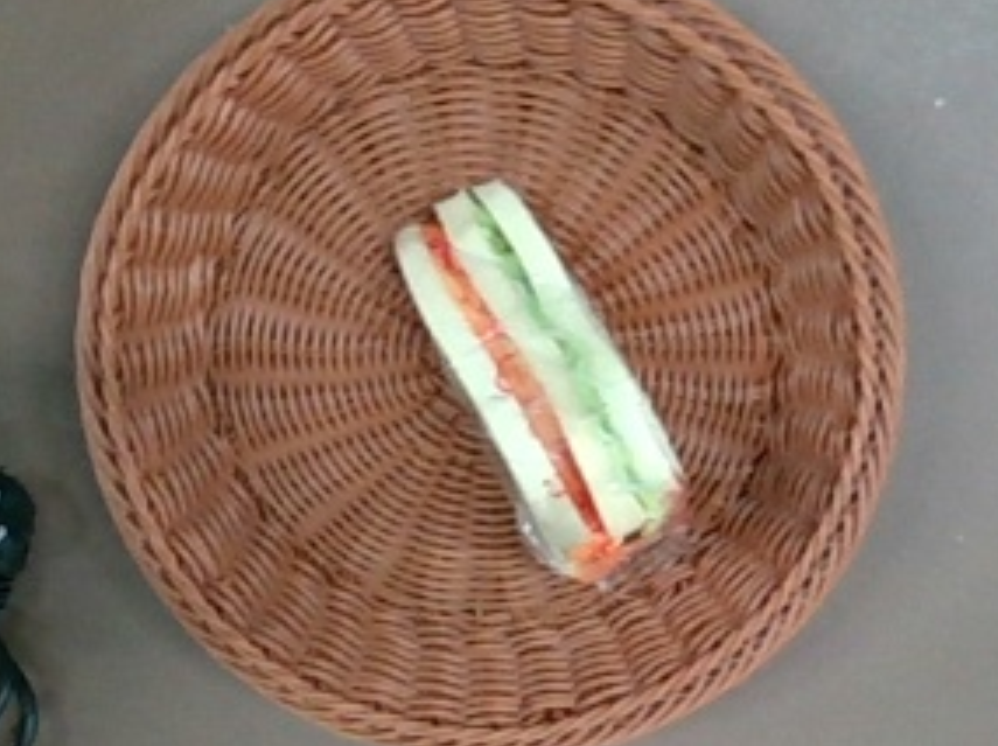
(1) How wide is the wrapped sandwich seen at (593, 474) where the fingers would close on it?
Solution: 50 mm
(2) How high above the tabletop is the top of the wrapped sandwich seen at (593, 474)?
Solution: 127 mm
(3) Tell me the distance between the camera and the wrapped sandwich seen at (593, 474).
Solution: 425 mm
